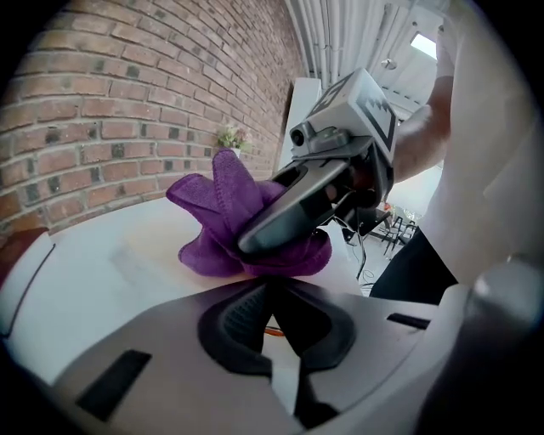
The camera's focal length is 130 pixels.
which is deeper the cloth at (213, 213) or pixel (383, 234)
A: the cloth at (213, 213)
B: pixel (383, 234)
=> B: pixel (383, 234)
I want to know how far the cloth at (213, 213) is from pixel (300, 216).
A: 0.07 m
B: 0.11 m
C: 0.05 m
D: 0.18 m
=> A: 0.07 m
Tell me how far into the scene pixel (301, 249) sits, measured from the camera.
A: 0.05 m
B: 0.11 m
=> B: 0.11 m
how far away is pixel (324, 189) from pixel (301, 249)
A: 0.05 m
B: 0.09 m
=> A: 0.05 m
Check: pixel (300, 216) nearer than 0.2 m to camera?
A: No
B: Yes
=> B: Yes
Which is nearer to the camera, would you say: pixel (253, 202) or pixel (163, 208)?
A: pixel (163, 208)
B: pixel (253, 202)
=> B: pixel (253, 202)
